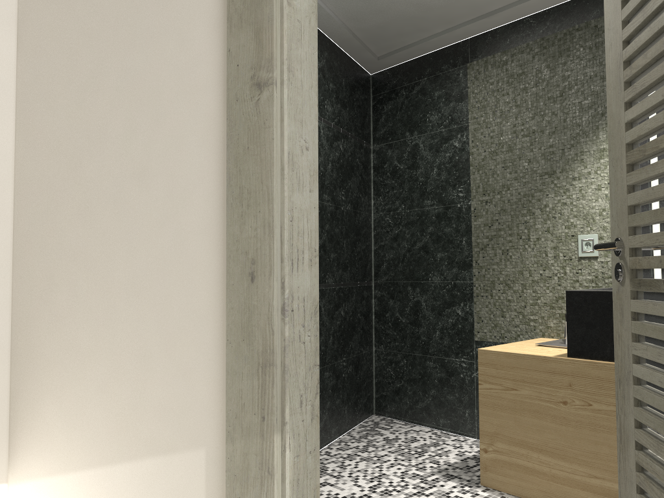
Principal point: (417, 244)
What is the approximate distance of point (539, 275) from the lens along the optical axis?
3560 millimetres

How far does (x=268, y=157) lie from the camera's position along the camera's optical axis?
1283mm

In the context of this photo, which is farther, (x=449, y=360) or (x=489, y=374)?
(x=449, y=360)

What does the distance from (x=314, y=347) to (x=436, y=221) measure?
286 centimetres

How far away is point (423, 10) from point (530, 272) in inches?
71.4

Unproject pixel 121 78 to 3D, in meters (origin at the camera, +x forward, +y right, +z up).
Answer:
(1.55, -0.81, 0.46)

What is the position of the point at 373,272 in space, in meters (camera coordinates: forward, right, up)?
(4.65, -0.35, -0.22)

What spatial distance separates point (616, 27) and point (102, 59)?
5.14 feet

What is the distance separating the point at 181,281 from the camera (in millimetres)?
1415

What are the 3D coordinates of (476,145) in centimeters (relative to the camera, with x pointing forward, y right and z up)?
(393, 42, 69)

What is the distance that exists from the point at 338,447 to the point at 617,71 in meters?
2.94

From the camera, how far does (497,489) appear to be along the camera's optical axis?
117 inches

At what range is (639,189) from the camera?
174 centimetres

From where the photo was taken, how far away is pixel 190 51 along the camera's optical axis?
1430 mm

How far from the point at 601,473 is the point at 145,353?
6.71ft

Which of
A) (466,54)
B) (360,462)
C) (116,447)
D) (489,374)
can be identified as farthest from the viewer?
(466,54)

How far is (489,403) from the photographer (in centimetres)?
302

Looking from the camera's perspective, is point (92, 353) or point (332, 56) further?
point (332, 56)

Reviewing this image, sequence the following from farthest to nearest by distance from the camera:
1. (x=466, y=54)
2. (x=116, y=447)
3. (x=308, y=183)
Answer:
(x=466, y=54)
(x=116, y=447)
(x=308, y=183)

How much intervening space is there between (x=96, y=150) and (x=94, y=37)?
0.33m

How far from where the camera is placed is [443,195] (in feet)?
13.6

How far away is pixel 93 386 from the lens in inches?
61.4

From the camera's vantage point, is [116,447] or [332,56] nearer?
[116,447]
